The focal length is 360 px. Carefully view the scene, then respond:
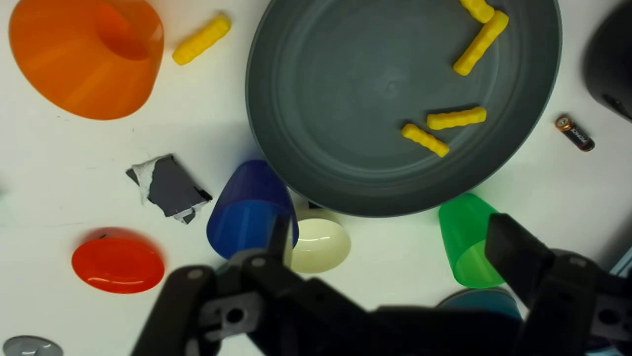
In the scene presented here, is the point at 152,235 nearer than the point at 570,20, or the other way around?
the point at 570,20

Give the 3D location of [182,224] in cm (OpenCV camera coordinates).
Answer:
(-14.8, 5.0, 39.6)

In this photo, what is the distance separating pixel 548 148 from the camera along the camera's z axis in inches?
14.78

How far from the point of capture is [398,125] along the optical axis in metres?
0.342

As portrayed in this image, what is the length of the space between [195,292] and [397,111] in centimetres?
27.5

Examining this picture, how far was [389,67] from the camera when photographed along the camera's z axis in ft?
1.016

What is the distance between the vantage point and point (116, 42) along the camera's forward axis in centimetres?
28.1

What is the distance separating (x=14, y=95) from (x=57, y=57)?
0.100 meters

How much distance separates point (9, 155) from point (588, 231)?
637 millimetres

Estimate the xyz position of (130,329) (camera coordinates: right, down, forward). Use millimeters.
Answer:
(-257, 206, 497)

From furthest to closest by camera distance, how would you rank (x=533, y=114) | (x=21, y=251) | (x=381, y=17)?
1. (x=21, y=251)
2. (x=533, y=114)
3. (x=381, y=17)

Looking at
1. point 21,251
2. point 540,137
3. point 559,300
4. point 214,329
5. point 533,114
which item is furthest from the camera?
point 21,251

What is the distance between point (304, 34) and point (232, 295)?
229mm

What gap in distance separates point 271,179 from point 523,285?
23.0 centimetres

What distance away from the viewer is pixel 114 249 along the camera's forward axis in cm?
39.9

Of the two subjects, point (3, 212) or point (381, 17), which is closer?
point (381, 17)

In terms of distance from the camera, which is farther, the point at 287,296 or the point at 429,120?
the point at 429,120

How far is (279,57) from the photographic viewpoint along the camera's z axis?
0.288m

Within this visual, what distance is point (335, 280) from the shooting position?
1.548ft

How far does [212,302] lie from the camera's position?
0.351 ft

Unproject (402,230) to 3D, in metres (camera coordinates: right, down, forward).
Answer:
(0.100, 0.061, 0.429)

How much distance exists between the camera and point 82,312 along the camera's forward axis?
0.469 m

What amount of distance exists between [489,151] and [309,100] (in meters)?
0.181
